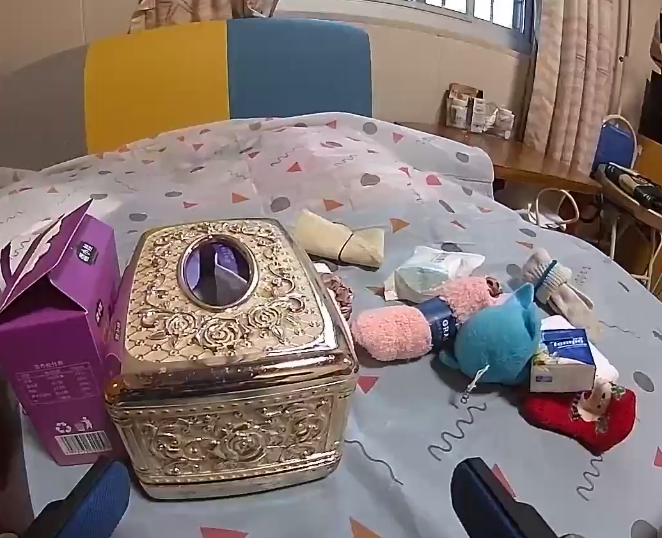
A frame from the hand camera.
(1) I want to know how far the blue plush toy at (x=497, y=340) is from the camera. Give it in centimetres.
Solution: 27.3 centimetres.
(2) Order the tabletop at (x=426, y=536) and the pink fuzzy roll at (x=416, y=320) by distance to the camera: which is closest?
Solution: The tabletop.
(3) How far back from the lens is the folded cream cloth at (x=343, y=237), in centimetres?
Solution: 44.7 centimetres.
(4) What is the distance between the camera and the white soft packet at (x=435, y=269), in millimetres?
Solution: 379 millimetres.
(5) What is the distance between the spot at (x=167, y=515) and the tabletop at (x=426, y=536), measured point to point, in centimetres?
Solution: 15.2 centimetres.
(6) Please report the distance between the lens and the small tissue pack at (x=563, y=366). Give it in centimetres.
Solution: 25.2 centimetres.
